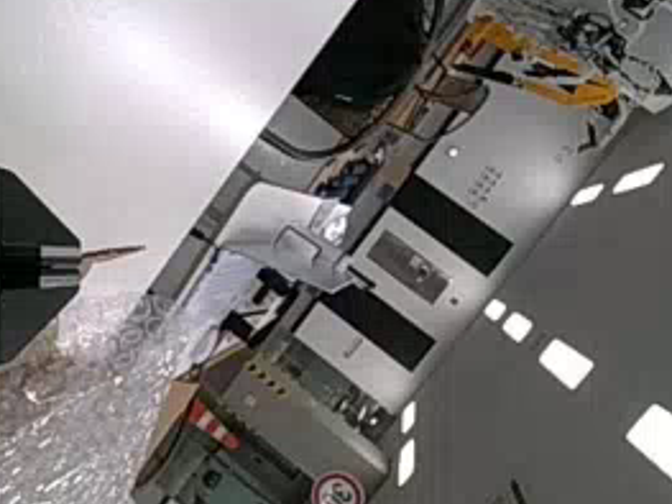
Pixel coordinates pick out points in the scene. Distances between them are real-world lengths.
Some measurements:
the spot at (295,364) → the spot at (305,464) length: 2.89 m
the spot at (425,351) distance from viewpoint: 10.47 m
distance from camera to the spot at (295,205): 1.39 m
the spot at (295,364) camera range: 10.83 m
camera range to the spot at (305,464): 8.12 m
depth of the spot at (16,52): 0.28 m
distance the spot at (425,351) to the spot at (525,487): 6.36 m
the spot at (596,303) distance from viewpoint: 5.61 m
